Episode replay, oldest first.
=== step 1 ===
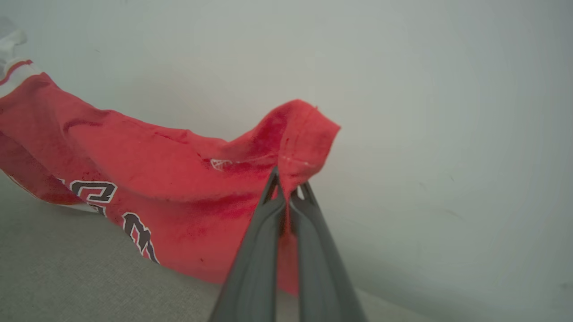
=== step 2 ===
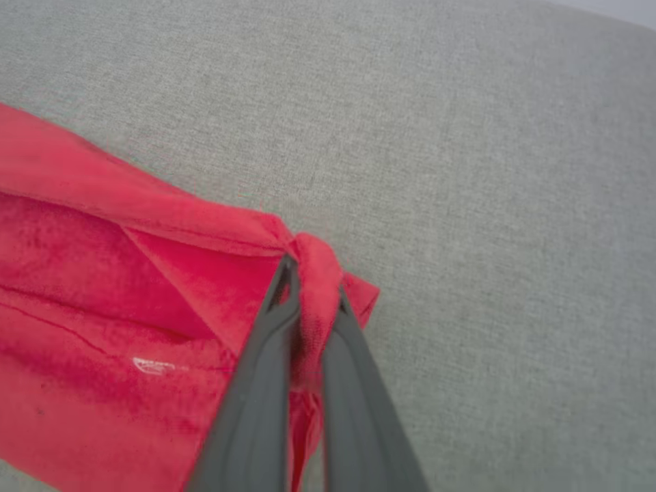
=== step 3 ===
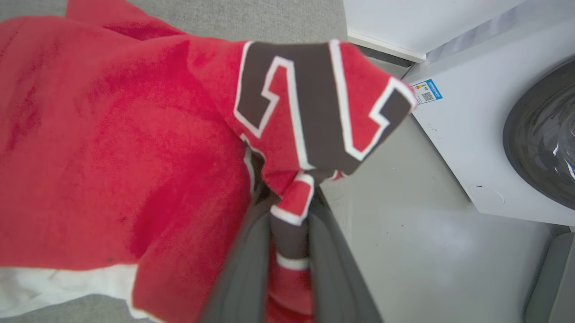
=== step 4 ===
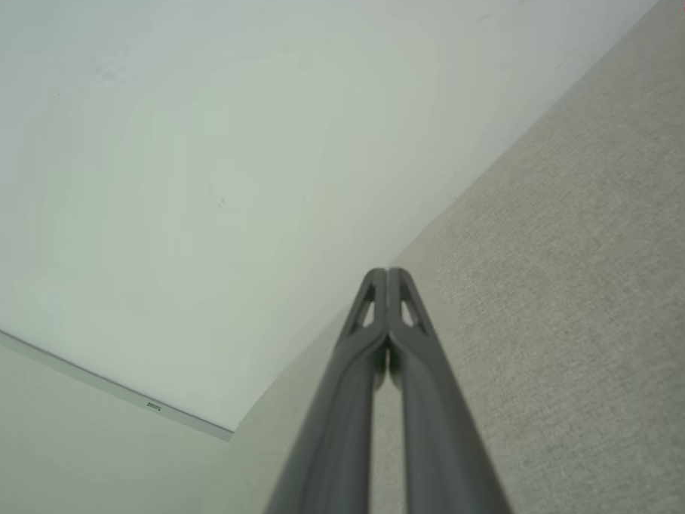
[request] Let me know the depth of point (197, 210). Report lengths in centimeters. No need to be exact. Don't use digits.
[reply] seventy-two centimetres
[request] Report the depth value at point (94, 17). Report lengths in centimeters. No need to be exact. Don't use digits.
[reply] fifty-six centimetres
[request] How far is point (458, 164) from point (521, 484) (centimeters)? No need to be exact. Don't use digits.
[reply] fifty centimetres
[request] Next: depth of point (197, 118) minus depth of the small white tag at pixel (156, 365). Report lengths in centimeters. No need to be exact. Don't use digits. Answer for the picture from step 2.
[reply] five centimetres
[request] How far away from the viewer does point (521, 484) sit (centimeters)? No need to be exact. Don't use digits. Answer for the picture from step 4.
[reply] eighteen centimetres
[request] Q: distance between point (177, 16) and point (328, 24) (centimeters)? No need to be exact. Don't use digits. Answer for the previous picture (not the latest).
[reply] fifteen centimetres
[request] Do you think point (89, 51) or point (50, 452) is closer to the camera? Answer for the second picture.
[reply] point (50, 452)
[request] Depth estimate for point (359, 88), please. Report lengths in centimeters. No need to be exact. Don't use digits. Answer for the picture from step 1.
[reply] twenty-six centimetres
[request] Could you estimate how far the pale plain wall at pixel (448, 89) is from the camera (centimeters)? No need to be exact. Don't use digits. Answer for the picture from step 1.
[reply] twenty-three centimetres
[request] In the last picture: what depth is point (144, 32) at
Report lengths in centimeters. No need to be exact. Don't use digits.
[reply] fifty-six centimetres
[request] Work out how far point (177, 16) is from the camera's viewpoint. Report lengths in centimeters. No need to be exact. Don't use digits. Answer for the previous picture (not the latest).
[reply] sixteen centimetres
